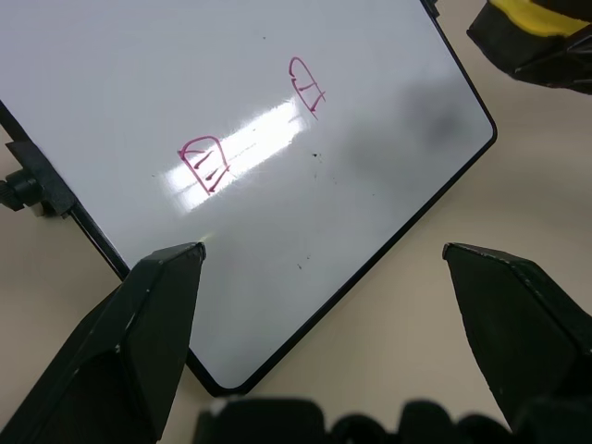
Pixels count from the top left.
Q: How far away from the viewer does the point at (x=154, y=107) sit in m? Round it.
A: About 0.15 m.
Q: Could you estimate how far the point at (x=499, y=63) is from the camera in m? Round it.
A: About 0.14 m.
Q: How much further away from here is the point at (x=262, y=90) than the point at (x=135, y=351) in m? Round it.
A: About 0.12 m.
